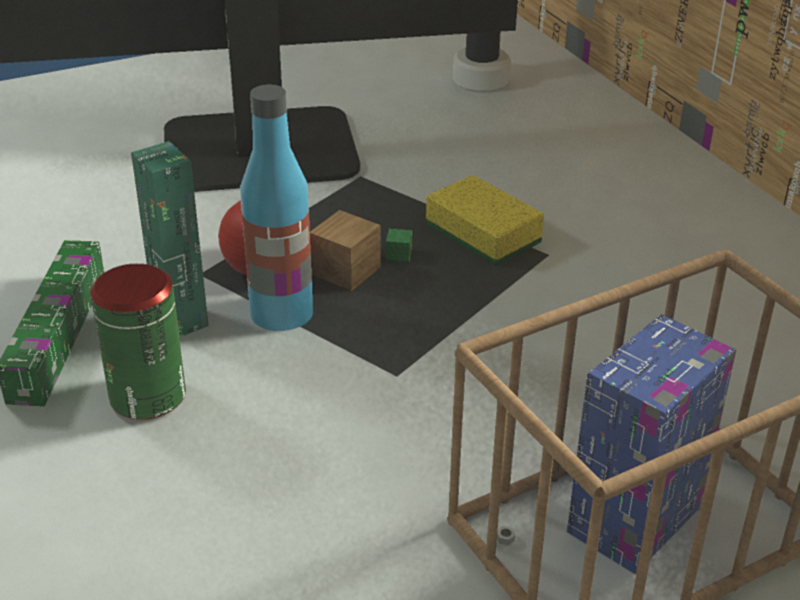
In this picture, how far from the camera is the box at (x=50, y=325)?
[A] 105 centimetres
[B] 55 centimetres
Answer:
[A]
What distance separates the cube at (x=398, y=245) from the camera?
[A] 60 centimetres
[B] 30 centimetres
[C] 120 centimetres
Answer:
[C]
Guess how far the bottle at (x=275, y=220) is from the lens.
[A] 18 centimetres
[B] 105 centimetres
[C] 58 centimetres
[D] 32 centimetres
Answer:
[B]
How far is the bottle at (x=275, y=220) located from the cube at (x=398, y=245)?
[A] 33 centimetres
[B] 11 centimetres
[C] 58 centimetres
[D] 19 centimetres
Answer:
[D]
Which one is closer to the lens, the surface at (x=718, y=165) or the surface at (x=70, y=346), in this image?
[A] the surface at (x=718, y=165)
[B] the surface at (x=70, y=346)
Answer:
[B]
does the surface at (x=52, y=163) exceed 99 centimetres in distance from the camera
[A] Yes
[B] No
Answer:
[A]
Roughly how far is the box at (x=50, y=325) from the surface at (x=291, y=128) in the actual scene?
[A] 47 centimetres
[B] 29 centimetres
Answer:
[A]
